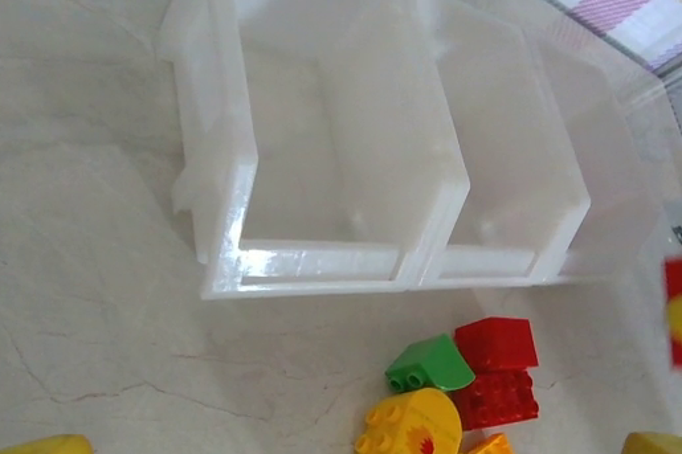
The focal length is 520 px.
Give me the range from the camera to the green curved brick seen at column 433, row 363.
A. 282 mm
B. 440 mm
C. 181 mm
A.

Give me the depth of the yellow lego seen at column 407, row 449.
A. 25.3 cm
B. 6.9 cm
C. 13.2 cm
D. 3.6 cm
A.

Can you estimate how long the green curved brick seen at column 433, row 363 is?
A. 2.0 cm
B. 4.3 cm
B.

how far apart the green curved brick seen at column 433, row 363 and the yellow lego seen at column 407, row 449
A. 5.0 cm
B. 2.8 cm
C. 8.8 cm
A.

